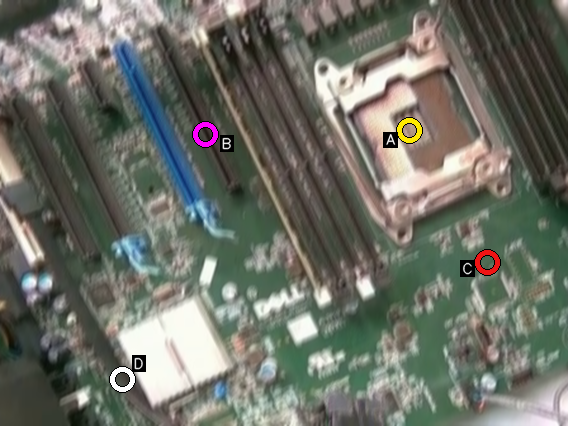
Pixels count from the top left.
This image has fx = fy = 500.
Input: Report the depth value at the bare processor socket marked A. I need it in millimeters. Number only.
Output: 255
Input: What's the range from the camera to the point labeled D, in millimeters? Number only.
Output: 258
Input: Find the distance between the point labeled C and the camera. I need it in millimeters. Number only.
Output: 250
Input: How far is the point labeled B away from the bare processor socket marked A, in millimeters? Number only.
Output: 104
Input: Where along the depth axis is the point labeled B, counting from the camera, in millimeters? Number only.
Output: 260
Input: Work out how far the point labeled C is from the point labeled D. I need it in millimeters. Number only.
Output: 198
